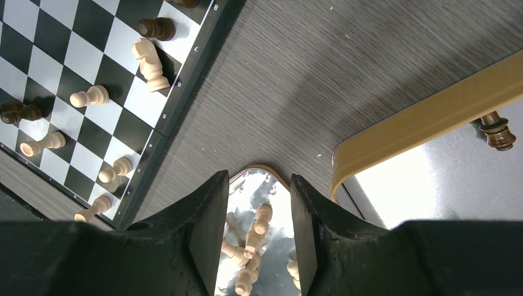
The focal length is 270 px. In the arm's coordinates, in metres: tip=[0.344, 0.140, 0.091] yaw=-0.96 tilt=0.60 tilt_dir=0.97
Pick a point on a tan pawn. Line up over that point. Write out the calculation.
Tan pawn: pixel (53, 141)
Spot straight below the gripper: (281, 139)
Offset right in the image: about -0.214 m
Offset up in the image: about -0.010 m
Image right, in the arm's axes = (cos(yaw), sin(yaw)) = (cos(-0.96), sin(-0.96)) = (0.574, -0.819)
Image up, in the arm's axes = (-sin(yaw), cos(yaw)) = (0.819, 0.574)
Move = offset right * image right + offset up * image up = -0.214 * (0.574, -0.819) + (-0.010) * (0.819, 0.574) = (-0.131, 0.170) m
New position = tip + move = (0.344, 0.140) + (-0.131, 0.170) = (0.213, 0.310) m
Length of the move = sqrt((-0.131)^2 + 0.170^2) = 0.215 m
Lined up to begin with (within 0.02 m)? 0.215 >= 0.02, so no
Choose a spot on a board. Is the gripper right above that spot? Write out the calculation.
Board: pixel (68, 39)
Spot straight below the gripper: (281, 139)
Offset right in the image: about -0.178 m
Offset up in the image: about 0.079 m
Image right, in the arm's axes = (cos(yaw), sin(yaw)) = (cos(-0.96), sin(-0.96)) = (0.574, -0.819)
Image up, in the arm's axes = (-sin(yaw), cos(yaw)) = (0.819, 0.574)
Move = offset right * image right + offset up * image up = -0.178 * (0.574, -0.819) + 0.079 * (0.819, 0.574) = (-0.037, 0.191) m
New position = tip + move = (0.344, 0.140) + (-0.037, 0.191) = (0.307, 0.331) m
Length of the move = sqrt((-0.037)^2 + 0.191^2) = 0.195 m
Lined up (within 0.02 m)? 0.195 >= 0.02, so no
